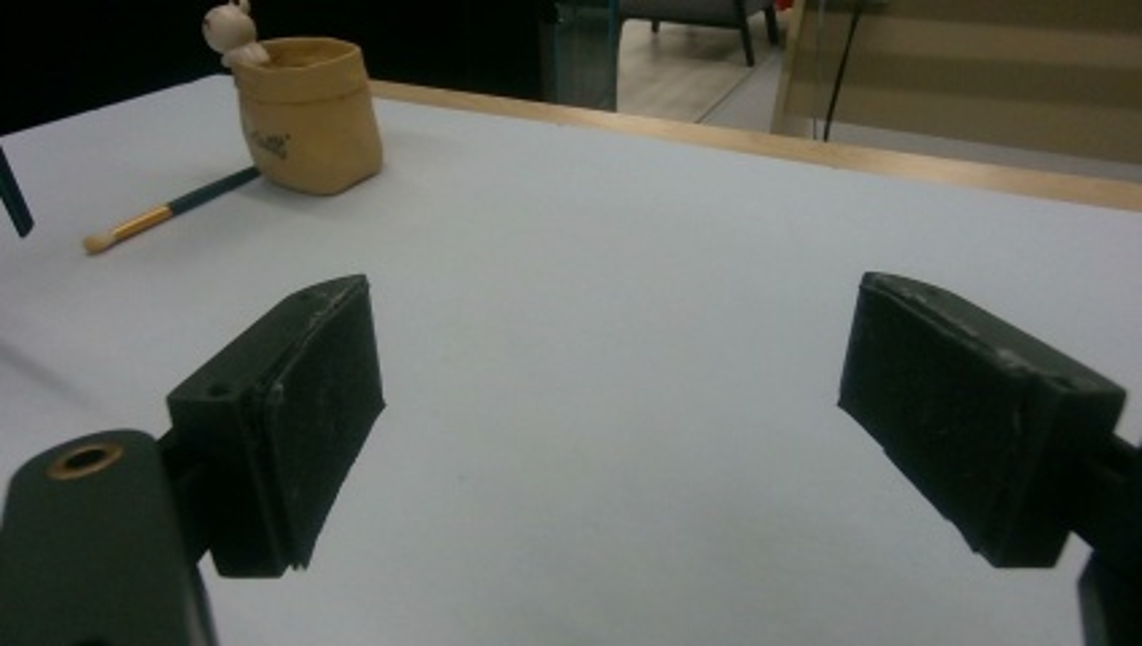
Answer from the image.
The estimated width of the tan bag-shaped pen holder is 7.8 cm.
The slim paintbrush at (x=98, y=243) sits 31.3 cm from the camera.
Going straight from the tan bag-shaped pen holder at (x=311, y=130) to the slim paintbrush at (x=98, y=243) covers 12.8 cm.
